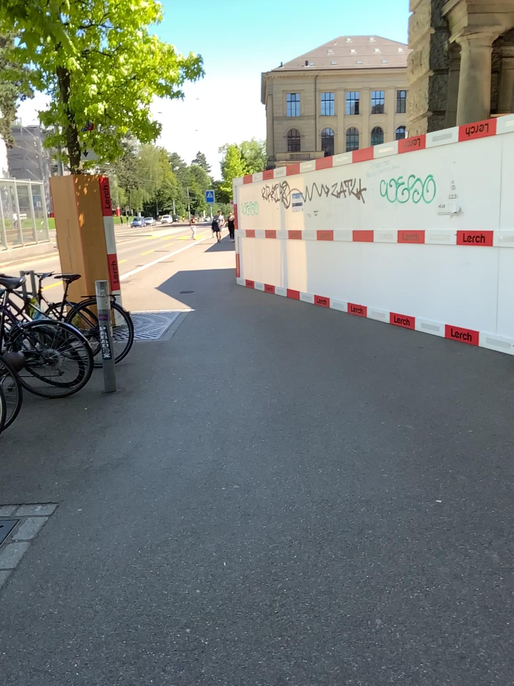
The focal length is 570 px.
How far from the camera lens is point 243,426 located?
12.9 ft

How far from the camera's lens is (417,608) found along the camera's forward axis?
2.08 m

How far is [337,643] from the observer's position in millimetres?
1936

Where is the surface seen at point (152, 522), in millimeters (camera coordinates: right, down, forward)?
(-512, 880, 2770)

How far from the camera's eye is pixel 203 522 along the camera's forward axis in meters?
2.74

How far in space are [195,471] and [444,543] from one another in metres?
1.44

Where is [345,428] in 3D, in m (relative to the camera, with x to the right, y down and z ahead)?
(0.58, 0.58, 3.79)

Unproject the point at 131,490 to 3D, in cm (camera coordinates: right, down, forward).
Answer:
(-69, 81, 311)

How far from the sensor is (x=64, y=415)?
4.28 meters

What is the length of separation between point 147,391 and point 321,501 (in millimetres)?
2302

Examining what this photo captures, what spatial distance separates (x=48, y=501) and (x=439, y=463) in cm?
215

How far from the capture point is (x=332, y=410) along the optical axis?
414 centimetres

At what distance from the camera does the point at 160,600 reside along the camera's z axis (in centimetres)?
221

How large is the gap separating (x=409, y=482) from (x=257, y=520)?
0.86 metres

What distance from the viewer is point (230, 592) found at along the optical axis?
2.22 meters

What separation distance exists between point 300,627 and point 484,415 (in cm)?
238

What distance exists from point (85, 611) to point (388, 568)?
120 centimetres

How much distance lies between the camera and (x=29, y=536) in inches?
107
